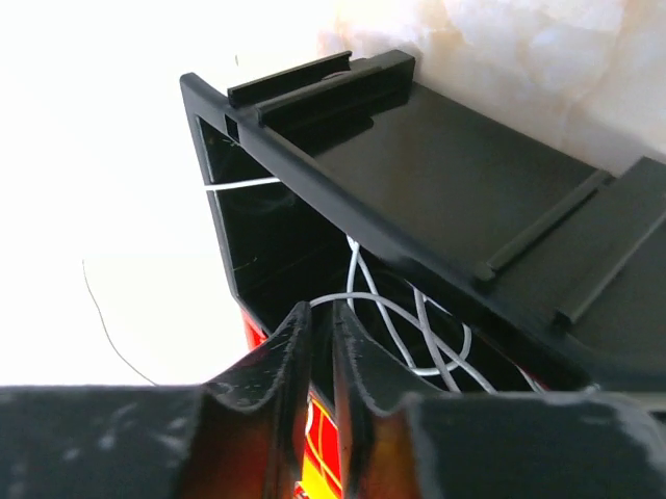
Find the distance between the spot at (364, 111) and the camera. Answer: Maybe 13.6 centimeters.
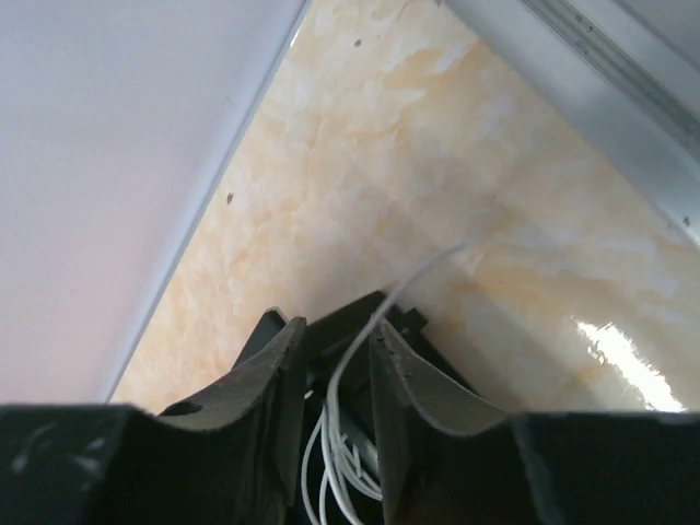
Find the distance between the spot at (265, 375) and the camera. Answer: Maybe 9.1 centimeters.
